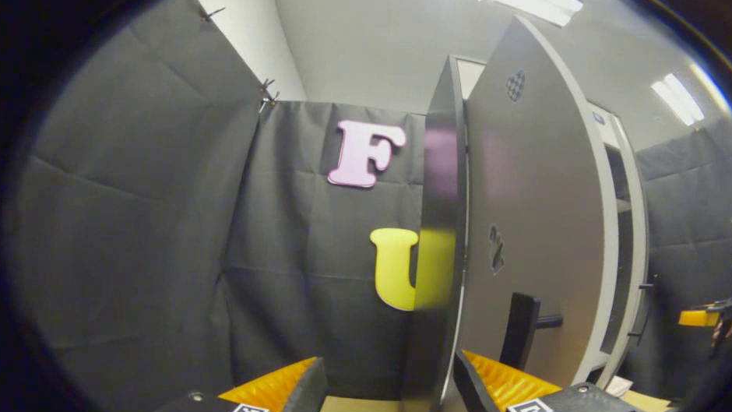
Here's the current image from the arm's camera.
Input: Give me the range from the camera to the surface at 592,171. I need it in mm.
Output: 116 mm
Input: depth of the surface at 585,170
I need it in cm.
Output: 12.4 cm
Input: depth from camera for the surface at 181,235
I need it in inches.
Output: 21.9 in
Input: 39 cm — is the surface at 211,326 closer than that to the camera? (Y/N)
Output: N
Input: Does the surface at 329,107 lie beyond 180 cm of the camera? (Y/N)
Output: N
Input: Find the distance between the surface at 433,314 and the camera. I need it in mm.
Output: 395 mm
